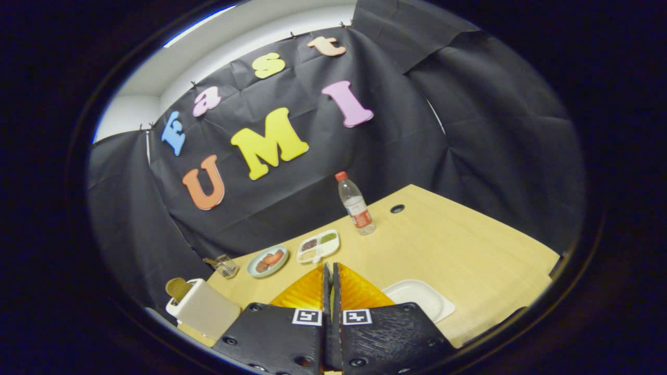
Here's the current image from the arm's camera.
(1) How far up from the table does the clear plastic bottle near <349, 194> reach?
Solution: It's 22.3 cm tall.
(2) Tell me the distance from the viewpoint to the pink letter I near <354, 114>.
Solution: Looks like 75.9 cm.
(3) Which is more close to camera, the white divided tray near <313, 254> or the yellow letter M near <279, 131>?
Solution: That would be the white divided tray.
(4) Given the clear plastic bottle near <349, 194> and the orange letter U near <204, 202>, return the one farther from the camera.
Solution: I think the orange letter U.
